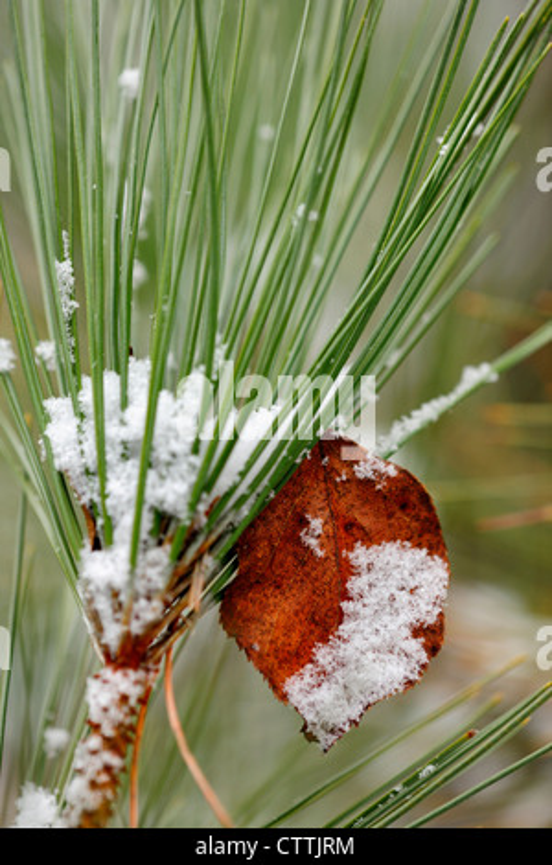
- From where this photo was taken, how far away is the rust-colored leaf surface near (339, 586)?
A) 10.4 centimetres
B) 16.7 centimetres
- B)
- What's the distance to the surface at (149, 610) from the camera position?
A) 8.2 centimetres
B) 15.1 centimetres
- B)
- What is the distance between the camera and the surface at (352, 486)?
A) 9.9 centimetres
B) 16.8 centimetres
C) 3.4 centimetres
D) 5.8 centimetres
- B)
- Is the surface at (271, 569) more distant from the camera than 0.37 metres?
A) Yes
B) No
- B)
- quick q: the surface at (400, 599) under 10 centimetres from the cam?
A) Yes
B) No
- B)
